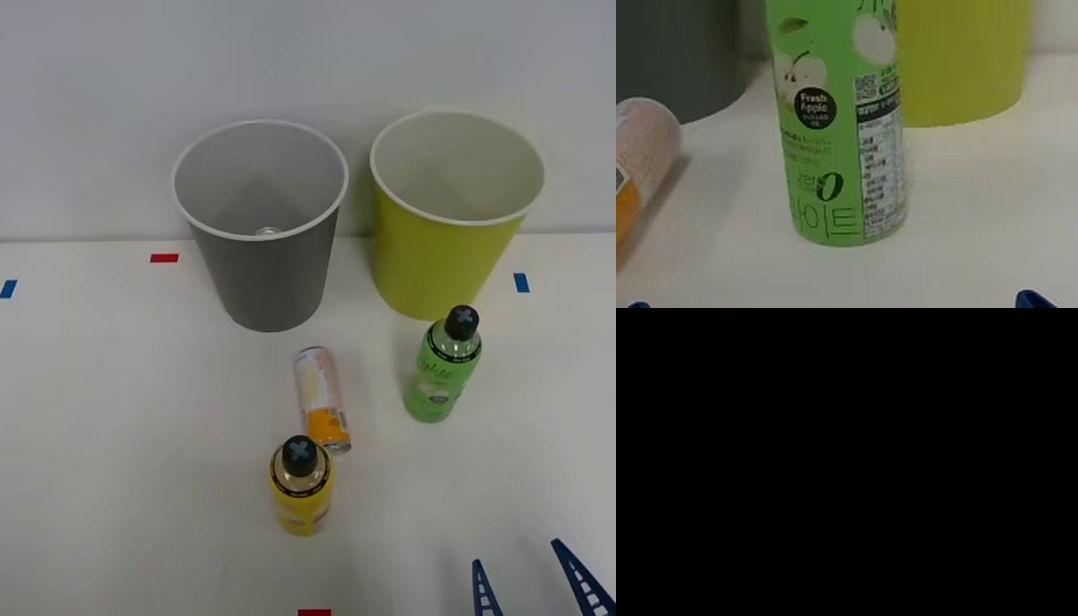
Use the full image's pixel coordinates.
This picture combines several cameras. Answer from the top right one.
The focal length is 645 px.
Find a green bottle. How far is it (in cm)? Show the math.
Position in the image: (836, 48)
Opposite edges: (769, 33), (894, 19)
Apparent span = √((894 - 769)² + (33 - 19)²) = 126 px
Physical span ≈ 5.9 cm
Distance from the camera = focal length × physical span / apparent span = 645 × 5.9 / 126 = 30.2 cm
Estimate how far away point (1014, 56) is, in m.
0.472
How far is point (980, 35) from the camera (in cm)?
44.3
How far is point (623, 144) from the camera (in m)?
0.363
